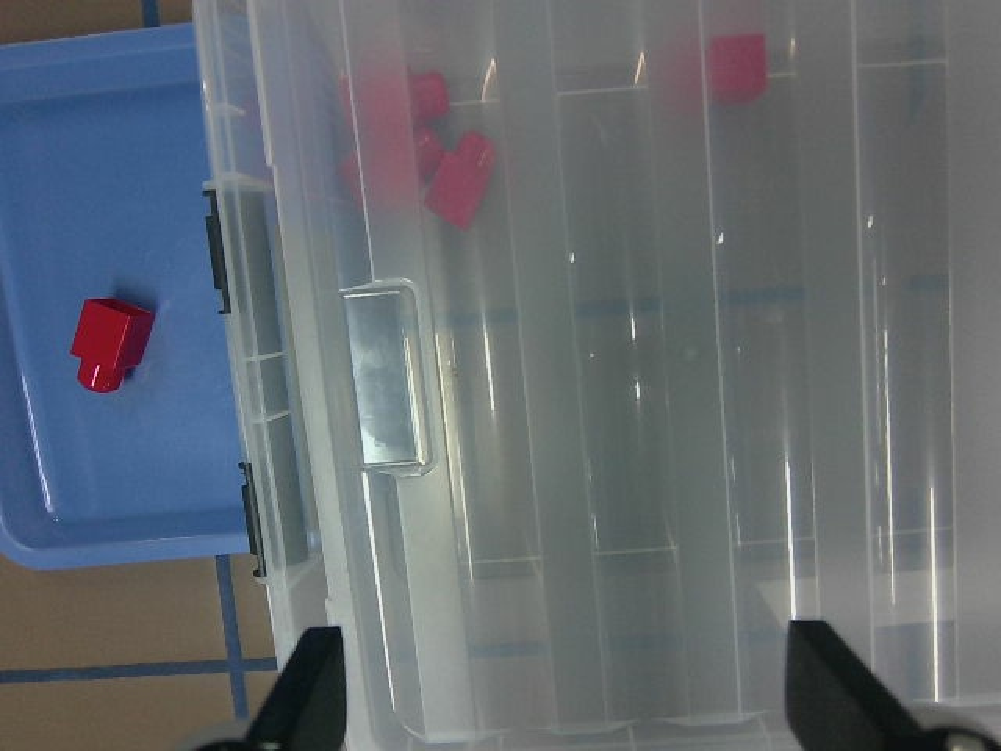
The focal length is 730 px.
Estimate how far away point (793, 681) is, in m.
0.142
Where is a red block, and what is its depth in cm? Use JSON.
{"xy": [110, 346], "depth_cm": 46.3}
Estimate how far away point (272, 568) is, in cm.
30.6
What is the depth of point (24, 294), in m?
0.484
